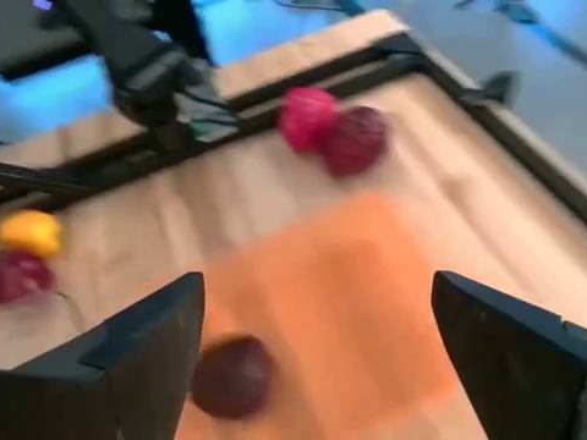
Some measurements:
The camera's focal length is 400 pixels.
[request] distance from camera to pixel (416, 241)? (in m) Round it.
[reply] 0.42 m
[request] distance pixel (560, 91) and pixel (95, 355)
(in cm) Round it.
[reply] 211 cm
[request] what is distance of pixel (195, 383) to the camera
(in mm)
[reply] 327 mm
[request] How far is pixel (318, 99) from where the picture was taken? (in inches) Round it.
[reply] 19 in
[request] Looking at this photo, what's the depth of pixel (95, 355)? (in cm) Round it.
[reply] 6 cm
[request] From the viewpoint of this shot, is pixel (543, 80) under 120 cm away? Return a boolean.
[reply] false
